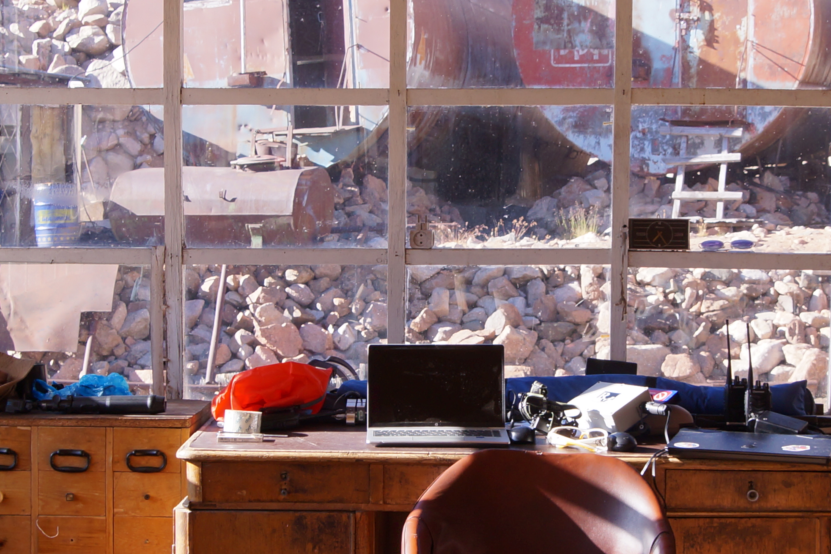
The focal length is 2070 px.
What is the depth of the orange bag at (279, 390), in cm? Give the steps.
Edge pixels: (213, 398), (329, 378)
Real size: about 30.0 cm
Size in the image = sqrt((329 - 213)^2 + (398 - 378)^2) = 118 px
Depth = focal length * real size / size in the image = 2070 * 30.0 / 118 = 526.3 cm
